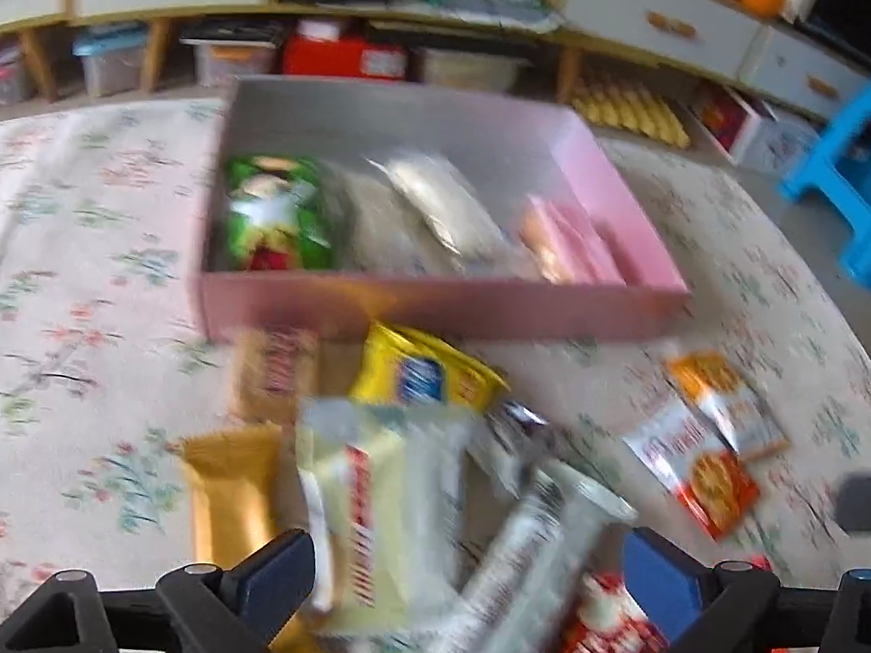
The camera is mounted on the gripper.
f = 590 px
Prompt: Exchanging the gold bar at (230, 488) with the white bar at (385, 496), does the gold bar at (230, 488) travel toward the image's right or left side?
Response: Right.

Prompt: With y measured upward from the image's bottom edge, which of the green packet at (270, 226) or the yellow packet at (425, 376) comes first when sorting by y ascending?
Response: The yellow packet.

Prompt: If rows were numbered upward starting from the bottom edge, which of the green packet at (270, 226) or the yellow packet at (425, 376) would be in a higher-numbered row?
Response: The green packet.

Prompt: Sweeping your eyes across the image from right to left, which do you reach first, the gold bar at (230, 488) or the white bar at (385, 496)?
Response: The white bar.

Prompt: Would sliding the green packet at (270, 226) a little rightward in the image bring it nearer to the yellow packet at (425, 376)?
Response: Yes.

